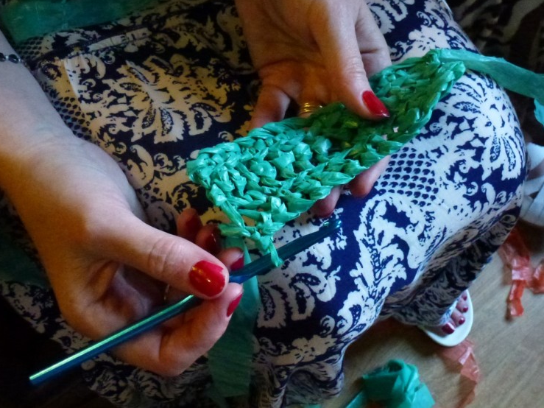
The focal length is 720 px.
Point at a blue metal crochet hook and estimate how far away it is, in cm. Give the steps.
Position in the image: (182, 304)
Opposite edges: (32, 382), (339, 223)
Size in pixels = √((339 - 32)² + (382 - 223)²) = 346 px
Real size ≈ 15.4 cm
Distance from the camera = focal length · real size / size in pixels = 720 · 15.4 / 346 = 32.0 cm
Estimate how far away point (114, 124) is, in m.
0.38
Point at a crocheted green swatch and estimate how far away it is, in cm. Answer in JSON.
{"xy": [341, 143], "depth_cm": 36.0}
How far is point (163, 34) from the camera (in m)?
0.41
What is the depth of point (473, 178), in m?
0.38
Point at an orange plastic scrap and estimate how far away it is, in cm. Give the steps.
Position in the image: (525, 272)
Opposite edges: (515, 227), (523, 314)
Size in pixels = √((523 - 515)² + (314 - 227)²) = 87 px
Real size ≈ 8.0 cm
Distance from the camera = focal length · real size / size in pixels = 720 · 8.0 / 87 = 66.2 cm
